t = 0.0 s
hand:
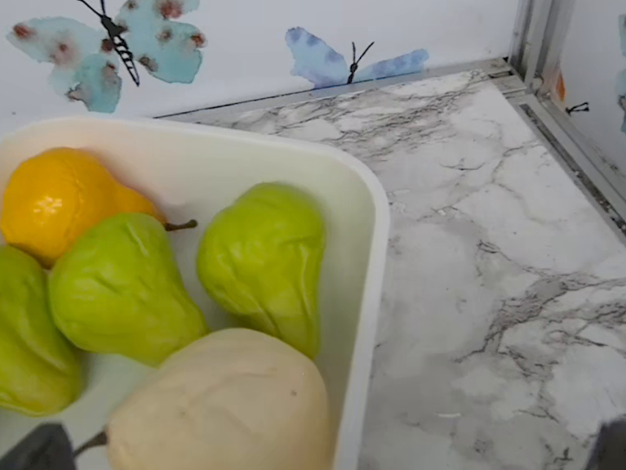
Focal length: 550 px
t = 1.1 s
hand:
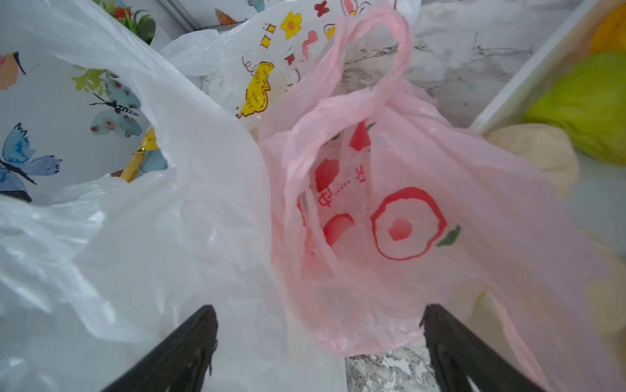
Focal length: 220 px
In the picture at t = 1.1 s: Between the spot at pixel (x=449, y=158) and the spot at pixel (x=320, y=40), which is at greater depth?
the spot at pixel (x=320, y=40)

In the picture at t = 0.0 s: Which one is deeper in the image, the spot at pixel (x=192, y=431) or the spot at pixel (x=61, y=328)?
the spot at pixel (x=61, y=328)

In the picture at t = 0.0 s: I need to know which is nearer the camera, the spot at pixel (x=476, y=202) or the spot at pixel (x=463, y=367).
the spot at pixel (x=463, y=367)

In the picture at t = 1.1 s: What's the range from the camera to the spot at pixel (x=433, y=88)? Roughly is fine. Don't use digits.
twenty-nine centimetres

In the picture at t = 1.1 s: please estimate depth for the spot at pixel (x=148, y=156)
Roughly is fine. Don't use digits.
forty-six centimetres

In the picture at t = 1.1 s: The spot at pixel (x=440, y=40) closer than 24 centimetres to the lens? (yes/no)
no

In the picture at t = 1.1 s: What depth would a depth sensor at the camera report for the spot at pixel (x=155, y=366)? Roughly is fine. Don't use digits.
six centimetres

